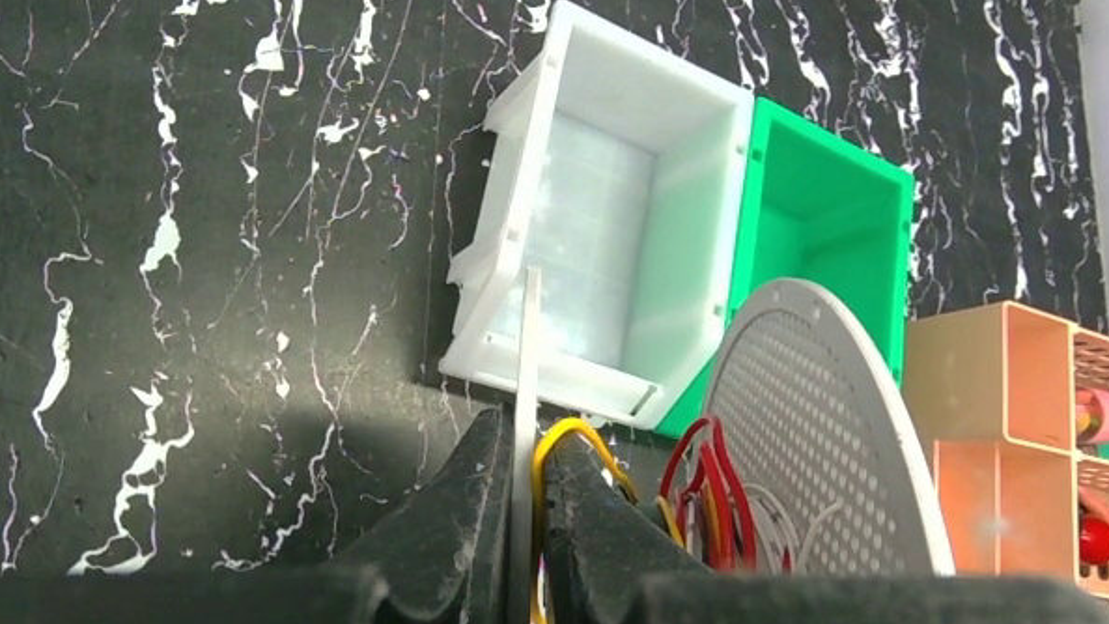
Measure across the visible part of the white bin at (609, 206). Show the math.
Real size ~ 18.5 cm
Edge pixels: (561, 404), (649, 43)
Size in pixels = sqrt((649 - 561)**2 + (404 - 43)**2) = 372 px
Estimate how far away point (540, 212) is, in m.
0.448
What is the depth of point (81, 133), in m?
0.356
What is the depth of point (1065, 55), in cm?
70.3
